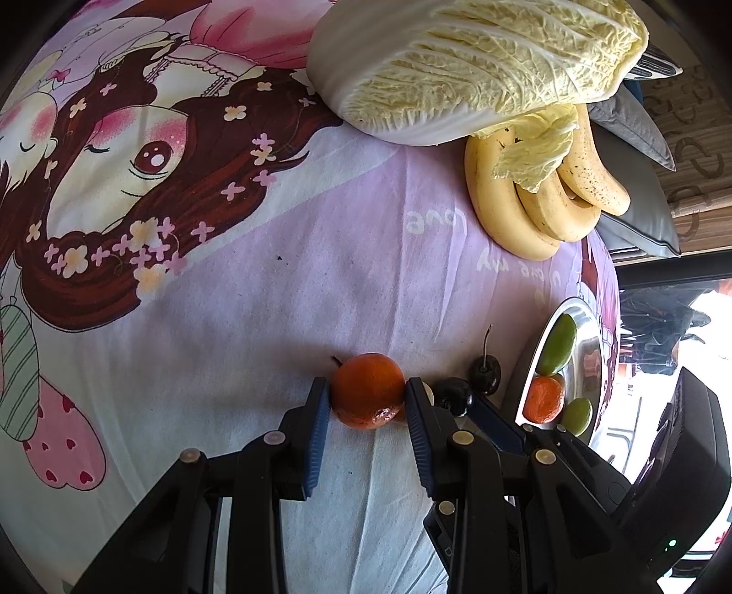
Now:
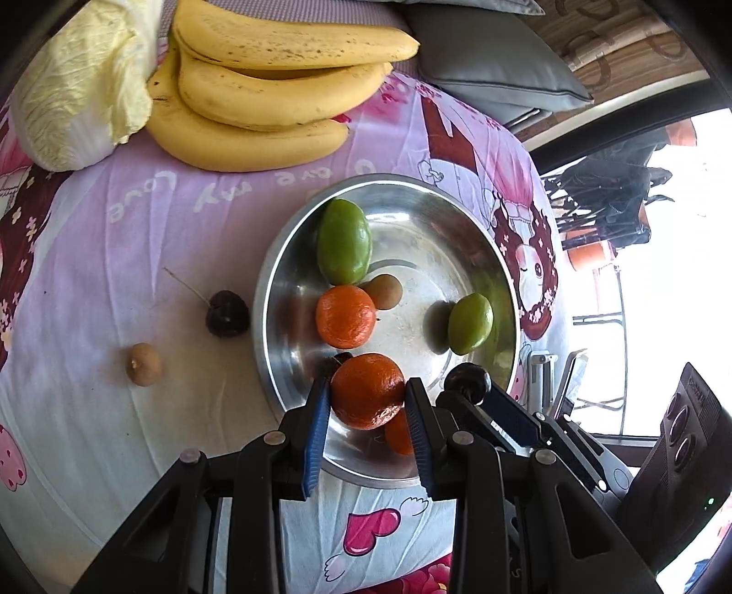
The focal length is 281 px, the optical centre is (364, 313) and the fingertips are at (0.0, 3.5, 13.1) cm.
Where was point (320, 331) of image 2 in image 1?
[527, 409]
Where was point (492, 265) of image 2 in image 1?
[596, 380]
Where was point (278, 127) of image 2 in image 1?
[553, 236]
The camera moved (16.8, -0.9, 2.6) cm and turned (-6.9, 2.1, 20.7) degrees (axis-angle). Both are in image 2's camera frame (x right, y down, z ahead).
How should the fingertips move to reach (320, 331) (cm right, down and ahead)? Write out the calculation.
Match in image 1: (527, 409)
Lens distortion: too large to triangulate
Estimated depth ≈ 17.4 cm
Right of the camera = (x − centre x) × depth ÷ focal length = (320 − 364) × 17.4 ÷ 281 = -2.7 cm
Down from the camera = (y − centre y) × depth ÷ focal length = (331 − 313) × 17.4 ÷ 281 = 1.1 cm
From the fingertips = (right, down, depth) − fingertips = (-2.7, 1.1, 17.4) − (0.0, 3.5, 13.1) = (-2.7, -2.4, 4.3) cm
Between the fingers? no
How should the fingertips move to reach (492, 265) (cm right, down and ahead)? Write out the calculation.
Match in image 1: (596, 380)
Lens distortion: too large to triangulate
Estimated depth ≈ 24.8 cm
Right of the camera ≈ 12.2 cm
Down from the camera ≈ -4.7 cm
From the fingertips = (right, down, depth) − fingertips = (12.2, -4.7, 24.8) − (0.0, 3.5, 13.1) = (12.2, -8.2, 11.7) cm
Between the fingers? no
